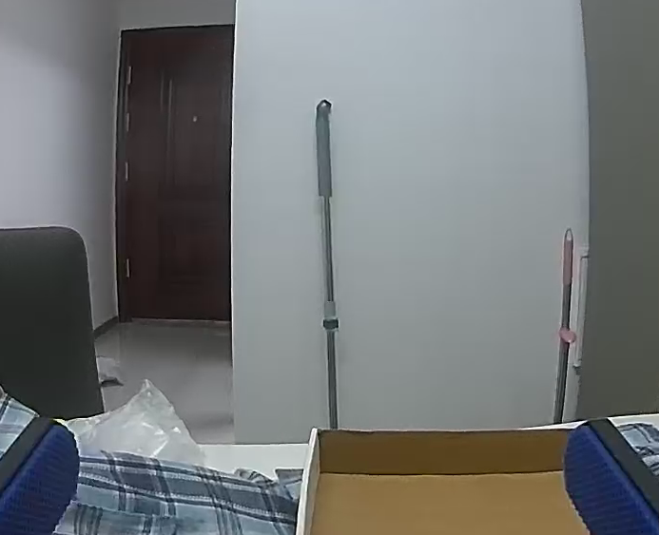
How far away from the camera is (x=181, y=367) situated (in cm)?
319.0

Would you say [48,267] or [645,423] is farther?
[48,267]

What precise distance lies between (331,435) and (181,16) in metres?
4.139

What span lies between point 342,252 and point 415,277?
196 mm

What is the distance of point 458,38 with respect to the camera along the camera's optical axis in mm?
1425

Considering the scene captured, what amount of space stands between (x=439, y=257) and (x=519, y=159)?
13.32 inches

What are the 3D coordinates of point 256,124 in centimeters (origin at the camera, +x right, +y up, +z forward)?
(-18.5, 36.0, 144.2)

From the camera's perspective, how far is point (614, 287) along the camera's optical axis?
1.321 metres

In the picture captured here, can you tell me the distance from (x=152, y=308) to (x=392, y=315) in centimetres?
303.7

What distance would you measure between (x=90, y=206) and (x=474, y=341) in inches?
115.29

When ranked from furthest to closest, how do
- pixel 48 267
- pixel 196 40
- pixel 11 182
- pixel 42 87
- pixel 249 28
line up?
1. pixel 196 40
2. pixel 42 87
3. pixel 11 182
4. pixel 249 28
5. pixel 48 267

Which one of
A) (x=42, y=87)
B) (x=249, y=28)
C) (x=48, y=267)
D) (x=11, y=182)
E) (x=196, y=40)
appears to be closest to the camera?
(x=48, y=267)

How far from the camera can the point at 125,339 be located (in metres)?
3.688

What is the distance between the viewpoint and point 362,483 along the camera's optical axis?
0.433 meters

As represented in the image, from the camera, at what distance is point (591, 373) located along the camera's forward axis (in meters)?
1.445

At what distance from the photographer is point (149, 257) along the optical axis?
410.9 cm

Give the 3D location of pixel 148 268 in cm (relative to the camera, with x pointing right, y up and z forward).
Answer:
(-131.3, -1.1, 411.9)

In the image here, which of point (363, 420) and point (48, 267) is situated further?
point (363, 420)

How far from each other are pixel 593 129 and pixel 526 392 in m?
0.737

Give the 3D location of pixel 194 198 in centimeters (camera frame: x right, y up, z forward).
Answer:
(-95.7, 49.0, 405.7)

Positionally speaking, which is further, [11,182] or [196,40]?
[196,40]

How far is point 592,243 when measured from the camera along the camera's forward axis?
4.746 ft

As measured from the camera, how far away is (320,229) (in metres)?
1.470
